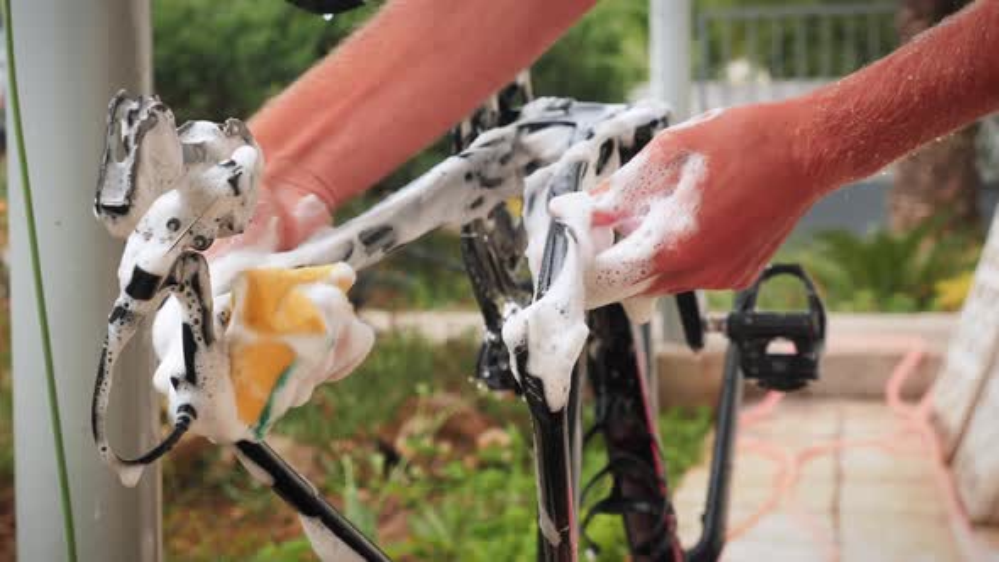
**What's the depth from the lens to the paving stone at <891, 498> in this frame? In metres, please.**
3.63

